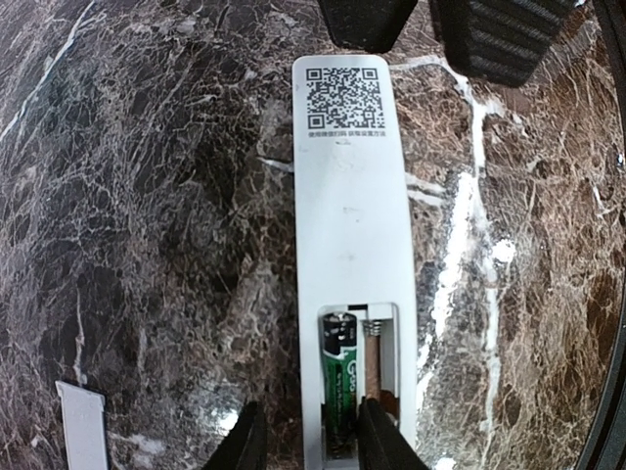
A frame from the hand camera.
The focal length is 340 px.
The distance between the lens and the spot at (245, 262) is 0.120 metres.
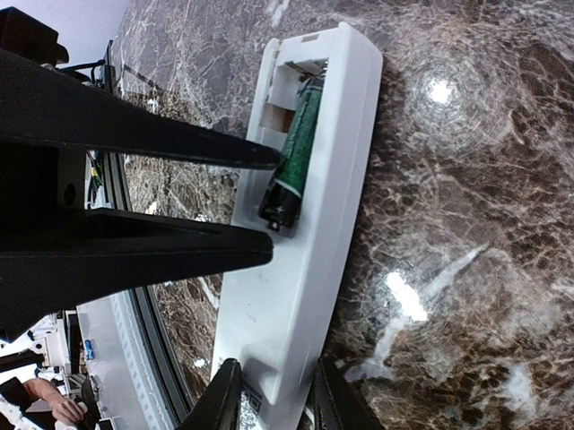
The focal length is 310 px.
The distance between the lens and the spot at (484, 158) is 0.063 metres.
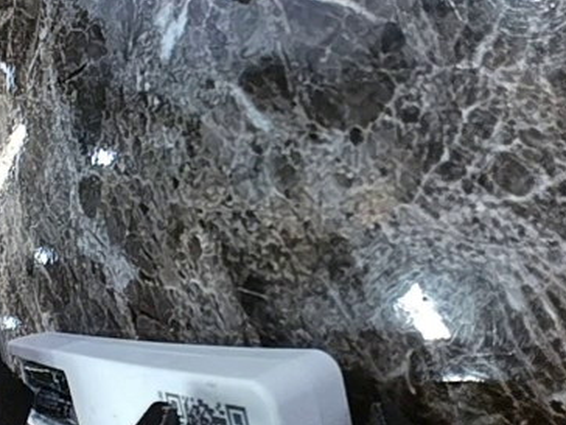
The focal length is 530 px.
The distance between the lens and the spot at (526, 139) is 0.082 metres.
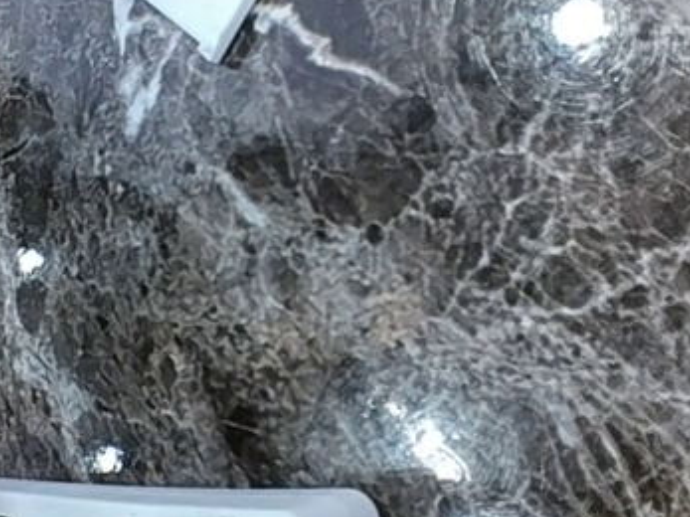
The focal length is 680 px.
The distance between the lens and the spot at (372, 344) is 0.110 metres.
